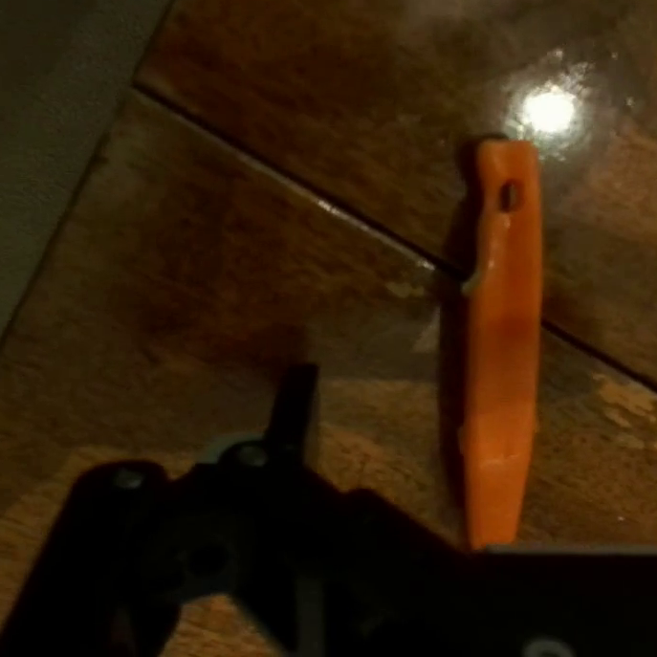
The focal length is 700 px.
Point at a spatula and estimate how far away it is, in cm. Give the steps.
Location: (505, 355)
Endpoints: (466, 343), (539, 344)
Size in the image = sqrt((539 - 466)^2 + (344 - 343)^2) = 73 px
Actual size ≈ 1.7 cm
Distance from the camera = focal length * actual size / size in the image = 700 * 1.7 / 73 = 16.3 cm
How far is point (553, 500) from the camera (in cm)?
19.6
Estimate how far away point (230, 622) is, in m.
0.185
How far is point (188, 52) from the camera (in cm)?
13.6
